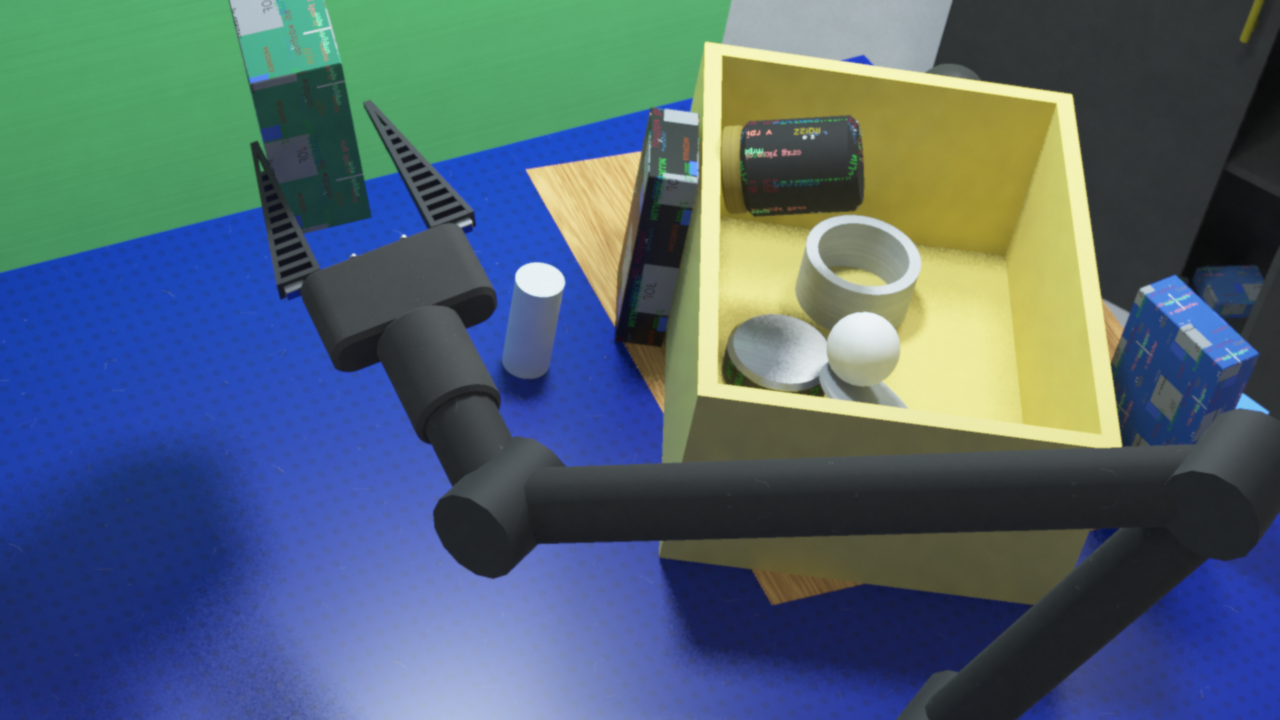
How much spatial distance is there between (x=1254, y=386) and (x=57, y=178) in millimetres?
1566

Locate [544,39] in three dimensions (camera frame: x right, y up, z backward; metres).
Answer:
(-0.091, 0.305, -2.497)

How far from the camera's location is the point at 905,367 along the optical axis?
82.86 inches

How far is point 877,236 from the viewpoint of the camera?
2.155 metres

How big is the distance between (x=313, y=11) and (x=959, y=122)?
2.109ft

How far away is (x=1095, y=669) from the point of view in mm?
1911

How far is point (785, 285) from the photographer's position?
2.153 metres

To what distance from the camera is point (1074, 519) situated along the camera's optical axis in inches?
57.33

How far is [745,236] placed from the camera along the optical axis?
2189 mm

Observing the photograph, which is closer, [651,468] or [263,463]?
[651,468]

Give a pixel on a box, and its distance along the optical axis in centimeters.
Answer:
(303, 109), 168.3 centimeters

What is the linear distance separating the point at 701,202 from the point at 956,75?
0.423 m

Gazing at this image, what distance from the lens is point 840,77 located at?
2097mm

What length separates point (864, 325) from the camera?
6.551 feet

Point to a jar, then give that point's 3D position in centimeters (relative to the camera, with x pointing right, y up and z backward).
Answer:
(793, 166), at (11.5, 14.6, -197.5)

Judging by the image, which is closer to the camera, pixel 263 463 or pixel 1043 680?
pixel 1043 680

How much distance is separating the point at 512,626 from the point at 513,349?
0.256 metres

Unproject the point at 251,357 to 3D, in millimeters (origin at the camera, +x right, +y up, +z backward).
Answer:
(-297, 2, -2005)

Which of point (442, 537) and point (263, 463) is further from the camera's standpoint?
point (263, 463)
